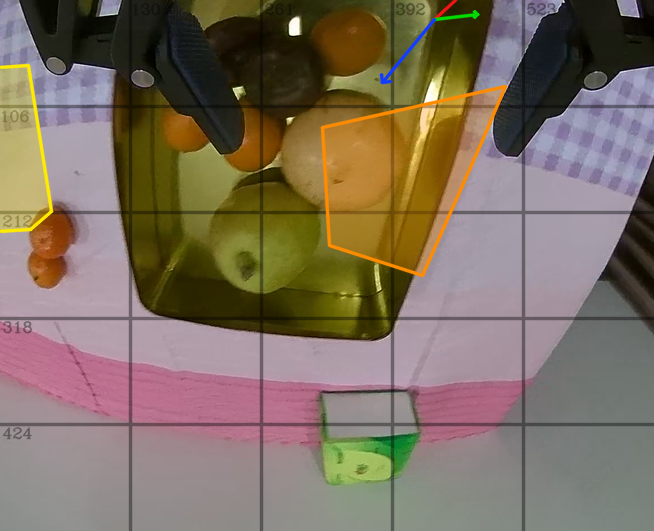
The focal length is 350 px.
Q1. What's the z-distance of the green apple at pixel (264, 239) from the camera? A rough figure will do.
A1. 0.17 m.

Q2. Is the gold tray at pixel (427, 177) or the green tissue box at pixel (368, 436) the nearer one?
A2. The gold tray.

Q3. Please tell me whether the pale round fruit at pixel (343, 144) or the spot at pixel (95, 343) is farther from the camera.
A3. The spot at pixel (95, 343).

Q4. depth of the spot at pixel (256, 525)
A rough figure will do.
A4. 0.32 m.

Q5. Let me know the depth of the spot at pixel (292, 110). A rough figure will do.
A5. 0.15 m.

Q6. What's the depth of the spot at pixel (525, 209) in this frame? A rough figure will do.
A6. 0.22 m.

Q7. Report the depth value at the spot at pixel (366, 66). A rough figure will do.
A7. 0.15 m.

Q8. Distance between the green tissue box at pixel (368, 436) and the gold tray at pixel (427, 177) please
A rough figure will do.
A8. 0.24 m.

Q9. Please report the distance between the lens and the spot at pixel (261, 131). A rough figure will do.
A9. 0.17 m.

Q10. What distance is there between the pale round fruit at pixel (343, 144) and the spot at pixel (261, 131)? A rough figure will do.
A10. 0.04 m.

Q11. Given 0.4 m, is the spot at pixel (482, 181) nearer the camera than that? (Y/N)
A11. Y.

